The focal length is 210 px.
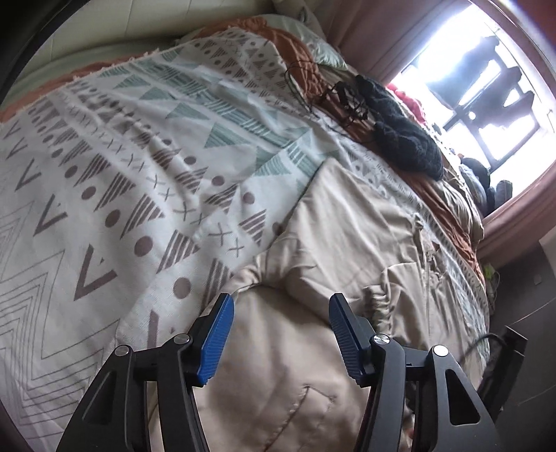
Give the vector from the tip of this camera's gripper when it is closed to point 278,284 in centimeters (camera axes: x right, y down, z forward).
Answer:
(0.0, 0.2, 5.1)

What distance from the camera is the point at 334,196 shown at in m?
0.310

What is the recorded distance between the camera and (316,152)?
14.75 inches

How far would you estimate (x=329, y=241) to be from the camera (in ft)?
0.840

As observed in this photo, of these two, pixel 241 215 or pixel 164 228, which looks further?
pixel 241 215

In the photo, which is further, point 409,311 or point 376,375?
point 409,311

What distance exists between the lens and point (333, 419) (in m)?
0.126

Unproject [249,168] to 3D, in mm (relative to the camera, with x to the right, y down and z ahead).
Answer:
(-36, -91, 251)

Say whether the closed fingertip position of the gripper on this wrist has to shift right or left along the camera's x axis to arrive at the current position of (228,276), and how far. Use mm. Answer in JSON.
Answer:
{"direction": "left", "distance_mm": 40}

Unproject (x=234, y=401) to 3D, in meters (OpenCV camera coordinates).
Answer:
(-0.031, 0.112, 0.117)

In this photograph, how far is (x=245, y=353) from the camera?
14.0 centimetres

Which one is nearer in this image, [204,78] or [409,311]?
[409,311]

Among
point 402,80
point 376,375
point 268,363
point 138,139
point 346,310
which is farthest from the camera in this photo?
point 402,80

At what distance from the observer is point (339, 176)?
348 millimetres

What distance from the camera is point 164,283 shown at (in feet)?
0.441

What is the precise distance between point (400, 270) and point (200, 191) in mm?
303

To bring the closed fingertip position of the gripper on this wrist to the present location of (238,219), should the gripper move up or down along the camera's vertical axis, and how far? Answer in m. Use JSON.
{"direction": "up", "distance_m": 0.057}

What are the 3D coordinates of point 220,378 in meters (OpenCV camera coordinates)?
(-0.041, 0.095, 0.122)

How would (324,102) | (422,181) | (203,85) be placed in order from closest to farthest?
(203,85), (324,102), (422,181)

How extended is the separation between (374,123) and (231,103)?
0.520 meters

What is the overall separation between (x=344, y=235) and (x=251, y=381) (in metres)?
0.218

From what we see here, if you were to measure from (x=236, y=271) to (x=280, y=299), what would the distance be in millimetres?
46

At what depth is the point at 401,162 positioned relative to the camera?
584 mm

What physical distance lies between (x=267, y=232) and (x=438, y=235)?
63.9 centimetres

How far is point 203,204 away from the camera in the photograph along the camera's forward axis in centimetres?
19.5

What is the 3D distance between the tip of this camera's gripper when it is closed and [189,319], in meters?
0.066

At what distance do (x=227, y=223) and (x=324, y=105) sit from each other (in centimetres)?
56.7
